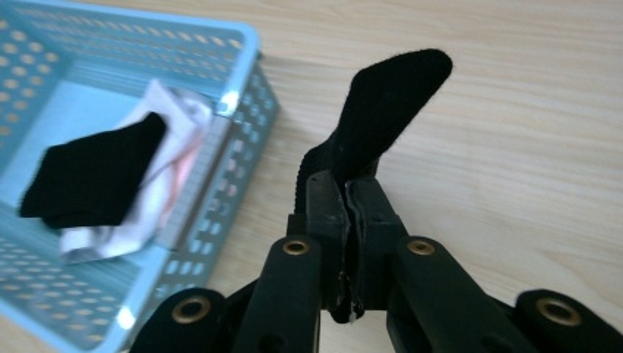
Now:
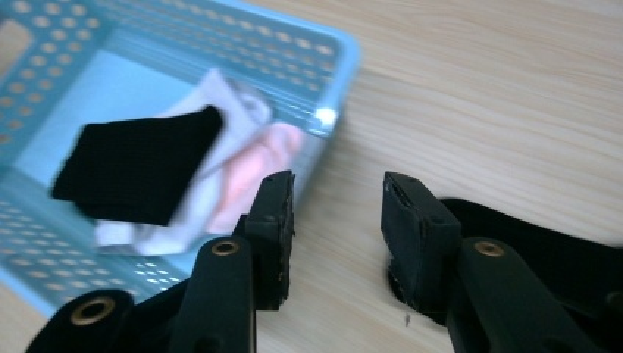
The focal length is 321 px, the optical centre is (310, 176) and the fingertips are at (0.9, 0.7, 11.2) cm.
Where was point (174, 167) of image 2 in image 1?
[121, 171]
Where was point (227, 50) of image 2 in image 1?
[166, 62]
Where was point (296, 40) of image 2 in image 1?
[212, 39]
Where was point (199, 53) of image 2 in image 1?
[145, 70]
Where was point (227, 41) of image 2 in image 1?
[162, 53]
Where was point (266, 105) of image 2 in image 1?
[208, 106]
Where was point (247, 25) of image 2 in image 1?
[171, 34]
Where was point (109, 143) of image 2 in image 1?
[68, 159]
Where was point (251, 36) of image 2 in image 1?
[178, 43]
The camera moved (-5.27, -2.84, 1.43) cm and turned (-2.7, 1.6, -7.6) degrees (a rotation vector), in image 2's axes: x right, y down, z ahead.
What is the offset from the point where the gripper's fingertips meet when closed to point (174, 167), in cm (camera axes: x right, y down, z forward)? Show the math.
Same point in image 1: (121, 171)
Lens distortion: small
Corrected for the turn = (121, 171) rotated by (2.7, -1.6, 7.6) degrees = (111, 130)
Parallax in x = 111 - 174 = -63 px
Pixels from centre = 111 - 310 = -199 px
Depth = (focal length · move right - pixels from centre · move ahead) / parallax = (321 · (-5.27) - (-199) · 1.43) / (-63) = (-1691.67 - (-284.57)) / (-63) = -1407.1 / (-63) = 22.3 cm
Right of the camera = (x - centre x) · depth / focal length = (174 - 310) · 22.3 / 321 = -9.4 cm
Down from the camera = (y - centre y) · depth / focal length = (167 - 176) · 22.3 / 321 = -0.6 cm
From the fingertips = (right, down, depth) - fingertips = (-9.4, -0.6, 22.3) - (0.9, 0.7, 11.2) = (-10.3, -1.3, 11.1) cm
Is that point where the fingertips would close? no
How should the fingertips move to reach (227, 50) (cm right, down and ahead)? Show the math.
Same point in image 1: (166, 62)
Lens distortion: small
Corrected for the turn = (166, 62) rotated by (2.7, -1.6, 7.6) degrees = (170, 24)
Parallax in x = 170 - 227 = -57 px
Pixels from centre = 170 - 310 = -140 px
Depth = (focal length · move right - pixels from centre · move ahead) / parallax = (321 · (-5.27) - (-140) · 1.43) / (-57) = (-1691.67 - (-200.2)) / (-57) = -1491.47 / (-57) = 26.2 cm
Right of the camera ≈ -6.9 cm
Down from the camera ≈ -10.3 cm
From the fingertips = (right, down, depth) - fingertips = (-6.9, -10.3, 26.2) - (0.9, 0.7, 11.2) = (-7.8, -11.0, 15.0) cm
Is that point where the fingertips would close? no
